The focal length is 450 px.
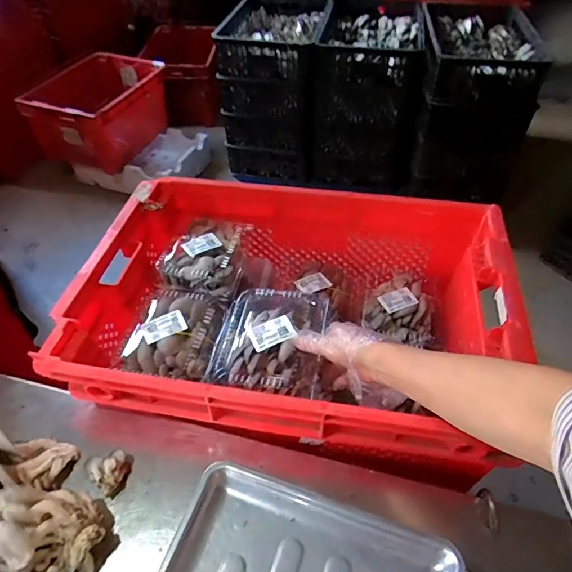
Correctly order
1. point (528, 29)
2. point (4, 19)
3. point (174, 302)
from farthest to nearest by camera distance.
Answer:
point (4, 19), point (528, 29), point (174, 302)

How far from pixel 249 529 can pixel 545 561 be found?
12.91 inches

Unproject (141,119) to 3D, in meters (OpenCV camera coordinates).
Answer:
(-0.684, -0.785, 2.115)

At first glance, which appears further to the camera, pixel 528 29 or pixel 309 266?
pixel 528 29

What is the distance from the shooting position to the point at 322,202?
778mm

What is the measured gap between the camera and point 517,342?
56.3cm

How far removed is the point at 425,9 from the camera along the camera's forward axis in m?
1.902

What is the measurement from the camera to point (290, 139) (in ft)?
6.340

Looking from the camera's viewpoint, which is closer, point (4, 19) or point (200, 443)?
point (200, 443)

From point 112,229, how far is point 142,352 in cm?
21.8

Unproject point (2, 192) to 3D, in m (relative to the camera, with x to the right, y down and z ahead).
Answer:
(-1.310, -0.433, 2.072)

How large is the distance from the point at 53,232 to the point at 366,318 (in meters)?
1.908

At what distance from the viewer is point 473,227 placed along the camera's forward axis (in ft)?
2.447

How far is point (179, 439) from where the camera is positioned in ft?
1.924

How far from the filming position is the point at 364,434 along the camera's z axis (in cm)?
52.6

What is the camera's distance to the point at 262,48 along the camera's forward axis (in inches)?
66.50

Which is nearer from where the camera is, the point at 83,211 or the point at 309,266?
the point at 309,266

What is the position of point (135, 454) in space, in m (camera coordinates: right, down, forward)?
(-0.195, 0.219, 0.583)

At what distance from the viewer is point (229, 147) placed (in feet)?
6.339

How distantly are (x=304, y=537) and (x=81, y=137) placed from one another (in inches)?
79.05

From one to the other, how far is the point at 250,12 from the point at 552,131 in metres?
1.697

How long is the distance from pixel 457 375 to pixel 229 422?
0.281 metres

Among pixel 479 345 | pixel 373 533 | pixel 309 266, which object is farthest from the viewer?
pixel 309 266
